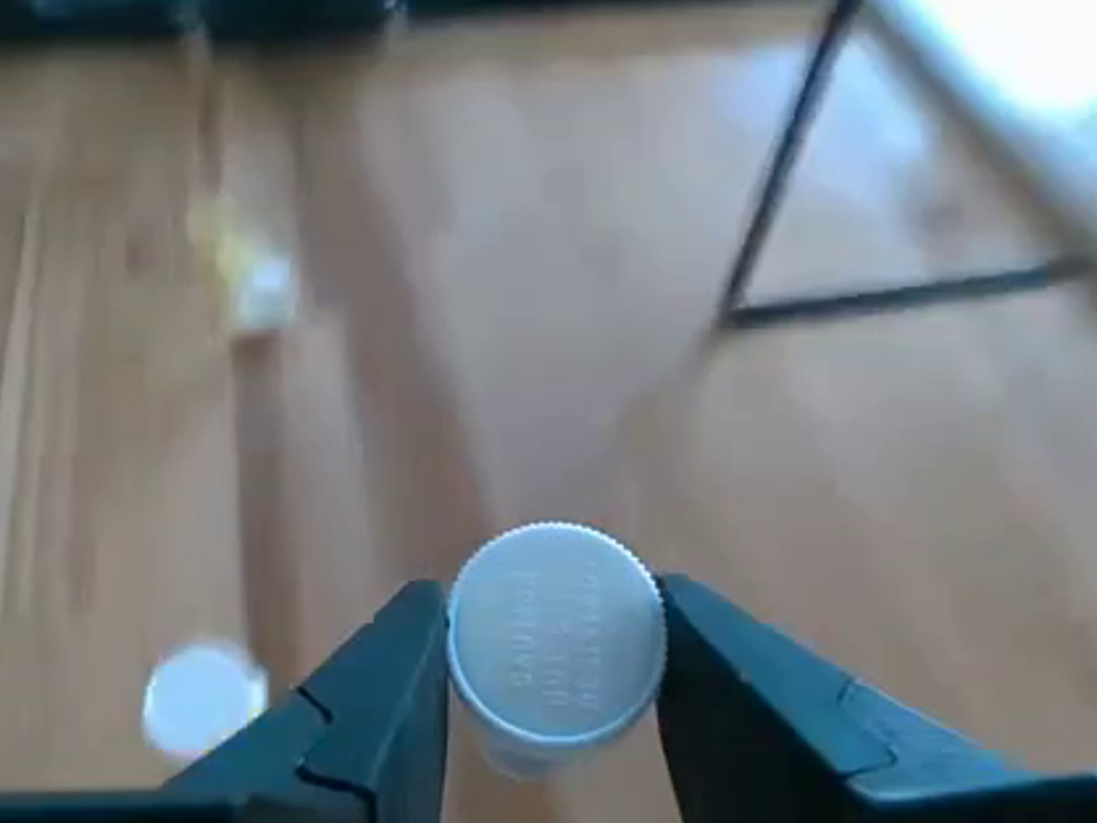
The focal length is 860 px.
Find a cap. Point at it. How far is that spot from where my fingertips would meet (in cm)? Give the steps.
Where the fingertips would meet: at (556, 612), depth ≈ 10.9 cm
Cap: at (559, 632), depth ≈ 9.7 cm
Forward = object depth − fingertip depth = 9.7 − 10.9 = -1.2 cm
Right of the fingertips ≈ -0.1 cm
Down from the fingertips ≈ 0.0 cm
Distance = √(forward² + right² + down²) = √((-1.2)² + (-0.1)² + 0.0²) = 1.2 cm
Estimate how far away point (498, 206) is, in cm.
40.2
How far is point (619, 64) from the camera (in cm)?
47.2
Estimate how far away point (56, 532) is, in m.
0.297
